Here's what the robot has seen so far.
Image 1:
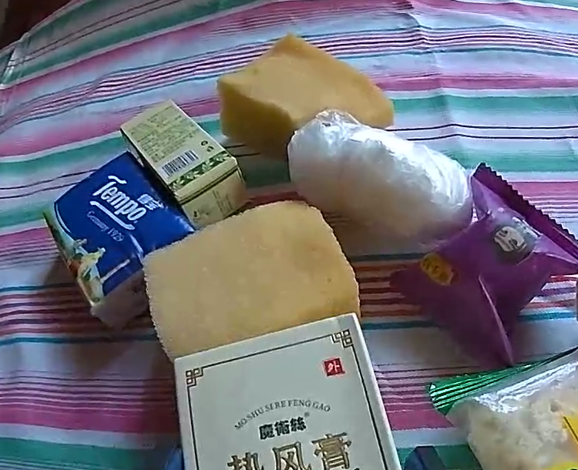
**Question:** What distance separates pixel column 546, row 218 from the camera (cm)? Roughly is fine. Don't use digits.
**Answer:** Fifteen centimetres.

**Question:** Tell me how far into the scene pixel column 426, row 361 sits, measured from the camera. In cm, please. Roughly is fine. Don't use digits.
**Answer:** Sixteen centimetres.

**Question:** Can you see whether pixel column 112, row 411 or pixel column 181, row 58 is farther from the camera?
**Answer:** Pixel column 181, row 58.

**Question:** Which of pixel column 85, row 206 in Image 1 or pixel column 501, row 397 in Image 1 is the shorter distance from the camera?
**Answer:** Pixel column 501, row 397 in Image 1.

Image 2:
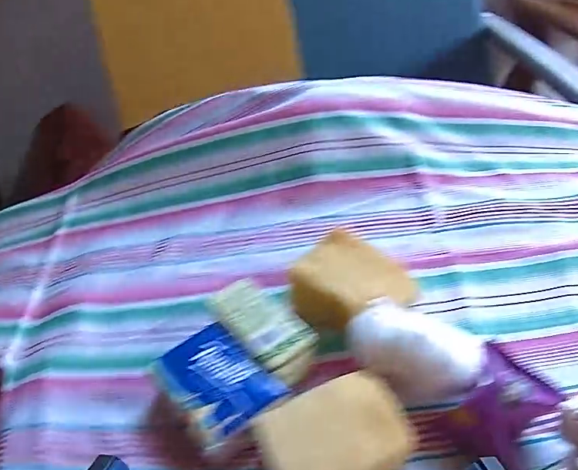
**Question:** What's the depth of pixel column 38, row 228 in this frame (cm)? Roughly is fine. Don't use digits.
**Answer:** Forty-seven centimetres.

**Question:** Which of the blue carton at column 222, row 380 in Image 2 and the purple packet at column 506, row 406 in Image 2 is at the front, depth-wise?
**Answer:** The purple packet.

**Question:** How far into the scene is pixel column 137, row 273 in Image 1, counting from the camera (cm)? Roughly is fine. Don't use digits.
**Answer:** Eighteen centimetres.

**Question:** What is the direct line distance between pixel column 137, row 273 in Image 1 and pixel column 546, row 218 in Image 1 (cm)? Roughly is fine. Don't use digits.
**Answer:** Fifteen centimetres.

